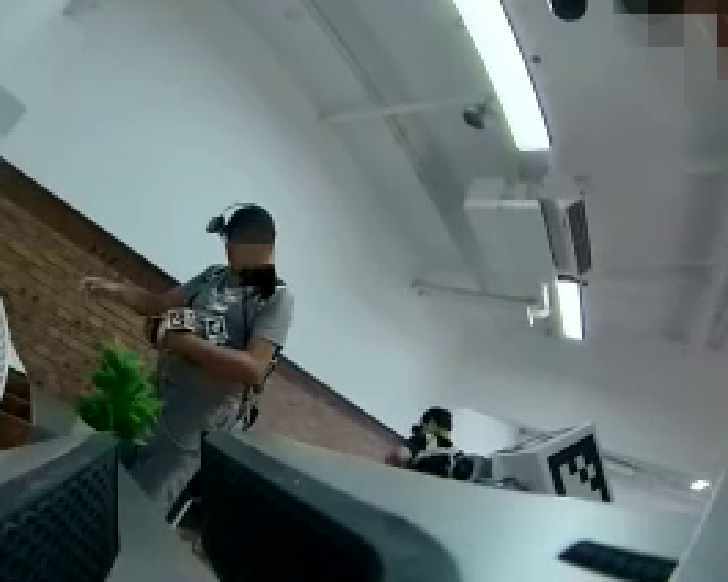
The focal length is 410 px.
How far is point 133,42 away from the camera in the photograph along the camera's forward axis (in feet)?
6.612

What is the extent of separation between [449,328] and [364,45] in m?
3.658

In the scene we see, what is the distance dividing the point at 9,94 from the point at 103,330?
1571 millimetres

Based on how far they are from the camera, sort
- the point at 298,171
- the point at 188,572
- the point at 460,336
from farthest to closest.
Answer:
the point at 460,336
the point at 298,171
the point at 188,572

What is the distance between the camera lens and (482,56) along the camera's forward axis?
7.043 feet

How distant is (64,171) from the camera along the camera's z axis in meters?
1.859

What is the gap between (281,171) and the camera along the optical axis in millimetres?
3113

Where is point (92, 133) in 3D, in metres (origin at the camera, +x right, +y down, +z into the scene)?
(-1.499, -0.924, 1.940)

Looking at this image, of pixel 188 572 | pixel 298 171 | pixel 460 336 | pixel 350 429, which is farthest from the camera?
pixel 460 336

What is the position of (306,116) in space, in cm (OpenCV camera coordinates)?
(-39.1, -138.5, 321.8)

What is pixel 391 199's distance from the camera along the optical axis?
4108 millimetres

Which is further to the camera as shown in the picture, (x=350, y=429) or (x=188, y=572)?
(x=350, y=429)

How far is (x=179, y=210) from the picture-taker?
98.65 inches

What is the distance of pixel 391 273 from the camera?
14.487 feet

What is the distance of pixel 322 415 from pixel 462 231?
216.2 cm

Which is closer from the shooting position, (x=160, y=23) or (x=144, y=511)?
(x=144, y=511)

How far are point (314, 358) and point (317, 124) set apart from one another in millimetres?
1993

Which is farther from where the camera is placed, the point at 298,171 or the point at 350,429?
the point at 350,429

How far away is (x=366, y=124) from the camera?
10.904 feet

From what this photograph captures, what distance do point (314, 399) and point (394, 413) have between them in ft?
4.504

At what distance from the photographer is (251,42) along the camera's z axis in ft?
8.860

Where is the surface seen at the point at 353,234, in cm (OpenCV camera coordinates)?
(-8.7, -49.9, 386.2)

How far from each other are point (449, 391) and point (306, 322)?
119.11 inches
